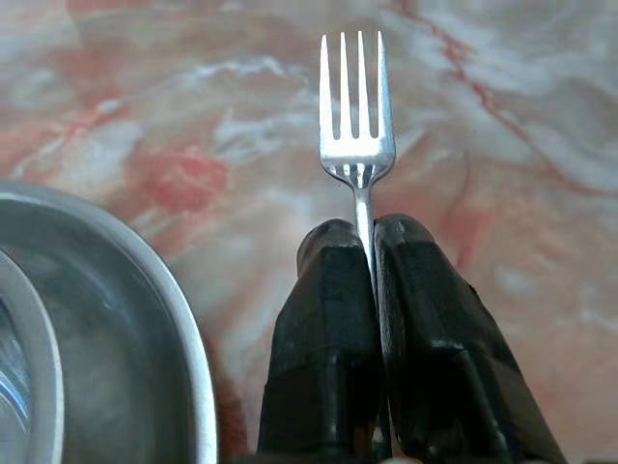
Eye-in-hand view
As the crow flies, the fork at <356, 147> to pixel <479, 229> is 72 millimeters.
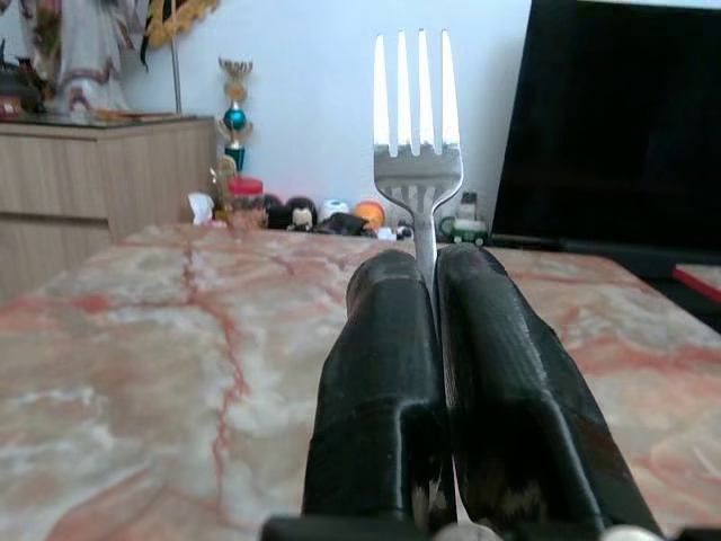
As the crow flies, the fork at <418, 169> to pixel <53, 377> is 426 millimeters.
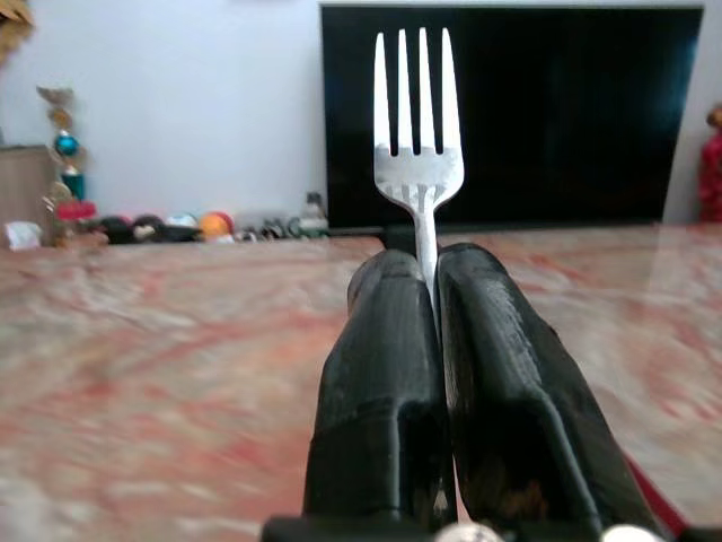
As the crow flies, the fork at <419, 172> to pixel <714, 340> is 523 millimeters.
